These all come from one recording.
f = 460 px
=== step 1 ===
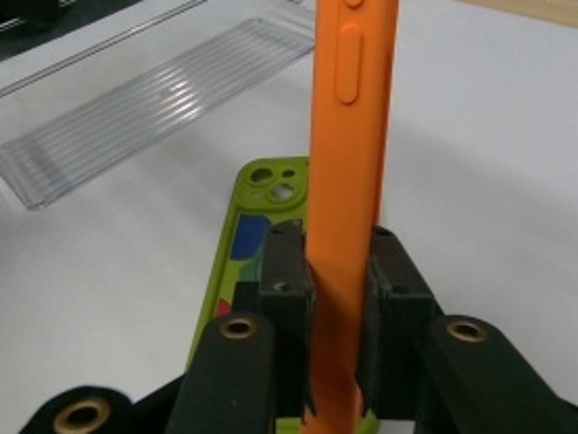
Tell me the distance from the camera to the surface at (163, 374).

About 190 mm from the camera.

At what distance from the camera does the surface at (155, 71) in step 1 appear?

Depth: 381 mm.

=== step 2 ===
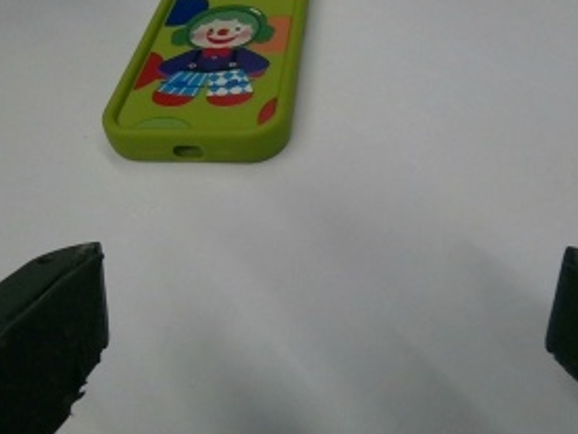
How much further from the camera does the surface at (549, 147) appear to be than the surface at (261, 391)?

By about 44 mm.

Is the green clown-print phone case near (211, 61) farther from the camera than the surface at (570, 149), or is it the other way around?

The green clown-print phone case near (211, 61) is further away.

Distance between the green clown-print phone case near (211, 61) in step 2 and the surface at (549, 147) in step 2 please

Approximately 140 mm.

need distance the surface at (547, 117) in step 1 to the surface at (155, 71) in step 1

~294 mm

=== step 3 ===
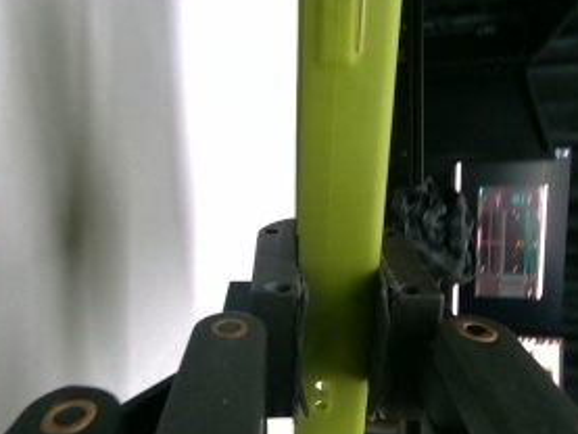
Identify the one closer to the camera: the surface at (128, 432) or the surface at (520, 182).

The surface at (128, 432), by the look of it.

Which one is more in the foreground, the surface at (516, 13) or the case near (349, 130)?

Should be the case near (349, 130).

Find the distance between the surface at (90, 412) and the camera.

The depth is 56 mm.

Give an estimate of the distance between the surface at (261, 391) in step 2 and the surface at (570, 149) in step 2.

I get 139 mm.

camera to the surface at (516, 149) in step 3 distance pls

Maybe 1224 mm.

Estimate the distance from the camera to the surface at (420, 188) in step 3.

About 1008 mm from the camera.

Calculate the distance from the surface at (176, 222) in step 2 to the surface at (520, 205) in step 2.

About 119 mm.

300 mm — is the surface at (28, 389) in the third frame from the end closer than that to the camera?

yes

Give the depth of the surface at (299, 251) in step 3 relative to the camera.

I'd estimate 81 mm.

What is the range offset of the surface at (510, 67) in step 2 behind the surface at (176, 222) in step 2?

Around 35 mm, I think.

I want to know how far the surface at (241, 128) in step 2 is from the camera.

Approximately 170 mm.

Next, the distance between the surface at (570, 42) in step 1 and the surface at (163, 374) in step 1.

About 338 mm, straight-line.

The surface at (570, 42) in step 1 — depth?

319 mm from the camera.

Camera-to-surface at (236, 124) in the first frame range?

It's about 310 mm away.

